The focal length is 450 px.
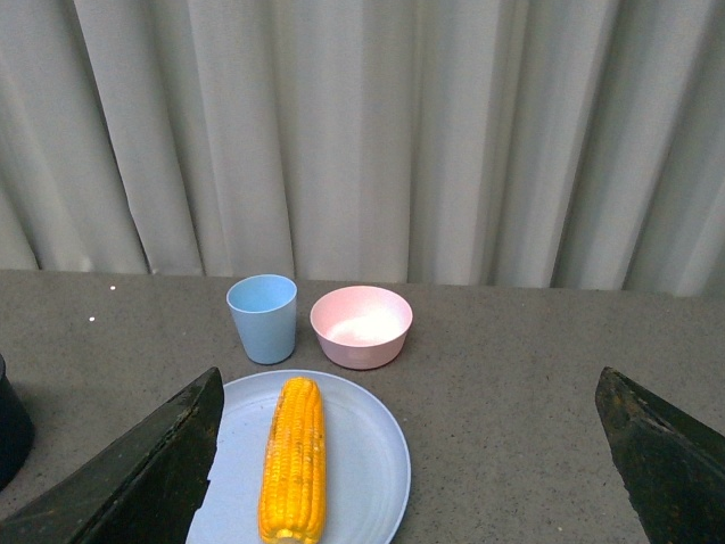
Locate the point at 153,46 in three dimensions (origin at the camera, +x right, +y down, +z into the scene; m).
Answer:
(-0.251, -0.271, 0.543)

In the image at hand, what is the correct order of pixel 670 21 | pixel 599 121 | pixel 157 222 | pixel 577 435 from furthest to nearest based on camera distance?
pixel 157 222, pixel 599 121, pixel 670 21, pixel 577 435

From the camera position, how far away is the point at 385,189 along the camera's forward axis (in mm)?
616

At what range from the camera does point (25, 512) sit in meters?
0.06

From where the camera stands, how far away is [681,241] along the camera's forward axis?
0.63 m

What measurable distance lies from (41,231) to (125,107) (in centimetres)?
28.9

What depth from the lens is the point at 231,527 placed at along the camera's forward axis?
7.9cm

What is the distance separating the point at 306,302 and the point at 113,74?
36.5 cm

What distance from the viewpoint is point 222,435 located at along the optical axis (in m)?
0.08

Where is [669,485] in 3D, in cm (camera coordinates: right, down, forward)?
(5.2, 3.6, 7.6)

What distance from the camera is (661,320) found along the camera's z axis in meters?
0.59

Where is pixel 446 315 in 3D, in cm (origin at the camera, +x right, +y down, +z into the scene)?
(11.2, 5.9, 60.5)

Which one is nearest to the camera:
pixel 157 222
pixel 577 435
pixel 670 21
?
pixel 577 435

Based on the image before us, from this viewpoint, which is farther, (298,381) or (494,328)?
(494,328)

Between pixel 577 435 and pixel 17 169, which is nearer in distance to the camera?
pixel 577 435

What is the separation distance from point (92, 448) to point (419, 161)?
0.50m

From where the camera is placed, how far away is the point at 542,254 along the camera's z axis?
65.9 cm

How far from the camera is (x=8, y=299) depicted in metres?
0.65

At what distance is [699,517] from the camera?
70mm

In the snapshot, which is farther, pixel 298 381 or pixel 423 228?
pixel 423 228

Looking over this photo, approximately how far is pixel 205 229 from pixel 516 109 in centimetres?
46.6

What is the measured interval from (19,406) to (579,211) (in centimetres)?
71.7

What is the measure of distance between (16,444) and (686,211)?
2.691 feet
